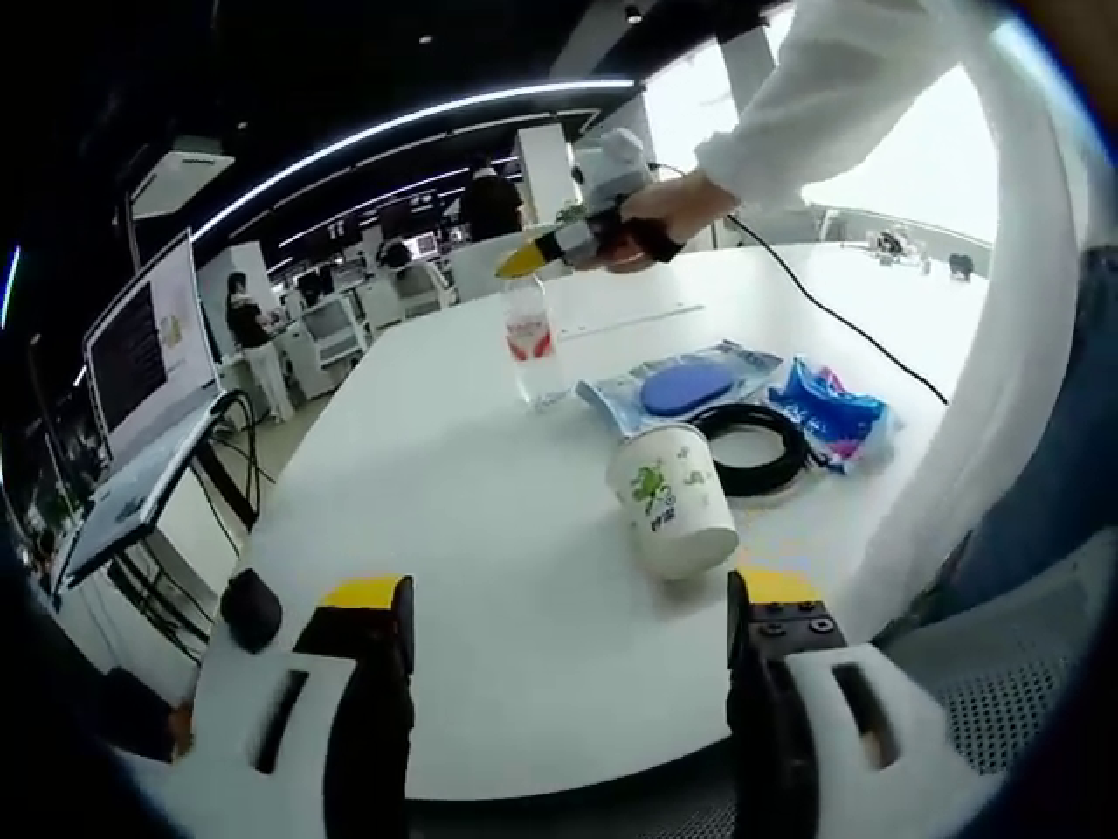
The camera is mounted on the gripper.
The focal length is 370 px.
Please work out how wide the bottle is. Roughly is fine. To fit around the bottle, the fingers should spread 5 centimeters.
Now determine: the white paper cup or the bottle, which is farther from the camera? In terms of distance to the camera, between the white paper cup and the bottle the larger belongs to the bottle.
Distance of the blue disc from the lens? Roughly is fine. Measured from the camera, the blue disc is 37 centimeters away.
